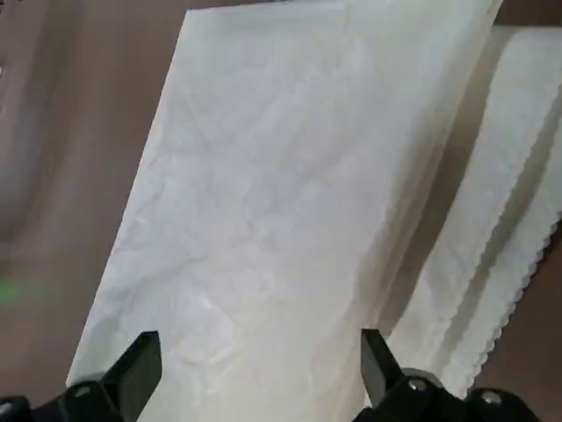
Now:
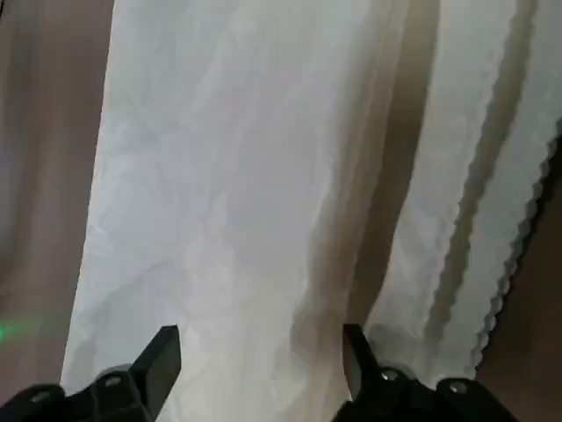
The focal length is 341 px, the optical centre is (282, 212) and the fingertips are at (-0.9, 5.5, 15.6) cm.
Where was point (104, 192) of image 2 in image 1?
[148, 184]
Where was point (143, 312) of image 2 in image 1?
[175, 298]
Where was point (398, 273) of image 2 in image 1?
[420, 302]
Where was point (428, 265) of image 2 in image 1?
[448, 298]
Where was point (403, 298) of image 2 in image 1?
[423, 320]
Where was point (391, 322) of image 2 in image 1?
[411, 336]
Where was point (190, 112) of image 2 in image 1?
[249, 131]
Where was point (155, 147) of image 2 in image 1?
[209, 154]
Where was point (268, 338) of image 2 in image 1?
[302, 337]
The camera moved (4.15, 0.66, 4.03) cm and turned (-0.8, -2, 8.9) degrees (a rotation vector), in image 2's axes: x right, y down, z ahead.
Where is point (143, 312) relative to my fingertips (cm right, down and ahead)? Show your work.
Match in image 1: (175, 298)
Lens distortion: small
Without the rotation = (175, 298) rotated by (0.8, 2, -8.9) degrees = (202, 307)
Disparity in x = 202 - 143 = 59 px
Pixels from centre = 202 - 282 = -80 px
Depth = (focal length * move right - pixels from centre * move ahead) / disparity = (341 * 4.15 - (-80) * 4.03) / 59 = (1415.15 - (-322.4)) / 59 = 1737.55 / 59 = 29.4 cm
Right of the camera = (x - centre x) * depth / focal length = (143 - 282) * 29.4 / 341 = -12.0 cm
Down from the camera = (y - centre y) * depth / focal length = (312 - 212) * 29.4 / 341 = 8.6 cm
Offset = (right, down, depth) - fingertips = (-12.0, 8.6, 29.4) - (-0.9, 5.5, 15.6) = (-11.1, 3.1, 13.8) cm
Is that point where the fingertips would close? no
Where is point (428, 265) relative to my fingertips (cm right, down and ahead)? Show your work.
Match in image 1: (448, 298)
Lens distortion: small
Without the rotation = (448, 298) rotated by (0.8, 2, -8.9) degrees = (474, 266)
Disparity in x = 474 - 428 = 46 px
Pixels from centre = 474 - 282 = 192 px
Depth = (focal length * move right - pixels from centre * move ahead) / disparity = (341 * 4.15 - 192 * 4.03) / 46 = (1415.15 - 773.76) / 46 = 641.39 / 46 = 13.9 cm
Right of the camera = (x - centre x) * depth / focal length = (428 - 282) * 13.9 / 341 = 6.0 cm
Down from the camera = (y - centre y) * depth / focal length = (265 - 212) * 13.9 / 341 = 2.2 cm
Offset = (right, down, depth) - fingertips = (6.0, 2.2, 13.9) - (-0.9, 5.5, 15.6) = (6.9, -3.3, -1.7) cm
Is that point where the fingertips would close? no
